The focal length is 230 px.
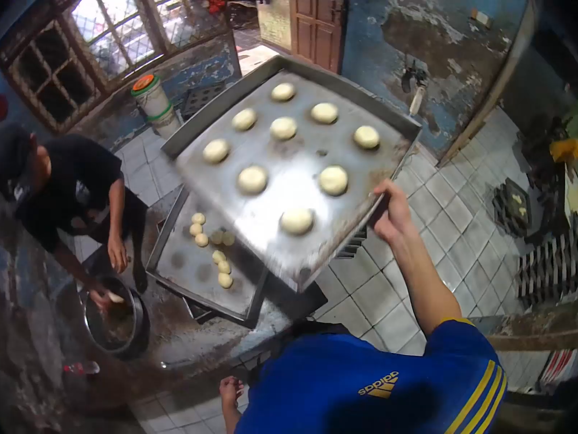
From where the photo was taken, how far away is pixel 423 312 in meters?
0.35

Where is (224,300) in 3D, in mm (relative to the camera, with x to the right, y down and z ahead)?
(-225, 294, 731)

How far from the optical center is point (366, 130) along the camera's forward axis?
1.506 ft

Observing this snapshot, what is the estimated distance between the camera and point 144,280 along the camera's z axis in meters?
0.81

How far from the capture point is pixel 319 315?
1406 mm

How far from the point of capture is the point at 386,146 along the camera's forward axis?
0.47 meters

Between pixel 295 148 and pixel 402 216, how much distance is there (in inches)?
10.53

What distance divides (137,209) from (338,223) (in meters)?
1.08

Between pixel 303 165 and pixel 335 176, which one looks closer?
pixel 335 176

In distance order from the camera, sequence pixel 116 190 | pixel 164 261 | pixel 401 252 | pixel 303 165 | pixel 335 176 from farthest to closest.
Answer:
pixel 164 261, pixel 116 190, pixel 303 165, pixel 335 176, pixel 401 252

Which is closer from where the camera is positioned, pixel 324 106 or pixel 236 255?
pixel 324 106

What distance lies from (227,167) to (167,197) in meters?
0.68

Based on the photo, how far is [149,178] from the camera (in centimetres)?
192.8

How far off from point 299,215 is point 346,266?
1.22 meters

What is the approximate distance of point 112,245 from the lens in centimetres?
60.7

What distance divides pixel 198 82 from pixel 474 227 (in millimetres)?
3219

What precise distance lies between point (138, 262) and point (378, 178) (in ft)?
3.26

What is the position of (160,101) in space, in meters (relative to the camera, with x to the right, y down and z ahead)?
(-1.183, -1.087, 1.639)

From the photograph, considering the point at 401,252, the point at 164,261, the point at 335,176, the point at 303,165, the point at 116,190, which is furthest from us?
the point at 164,261

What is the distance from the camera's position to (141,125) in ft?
6.35

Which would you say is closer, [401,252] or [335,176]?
[401,252]

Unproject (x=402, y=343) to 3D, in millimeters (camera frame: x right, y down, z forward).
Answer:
(869, 953, 1355)

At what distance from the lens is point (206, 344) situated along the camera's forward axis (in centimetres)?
71.3
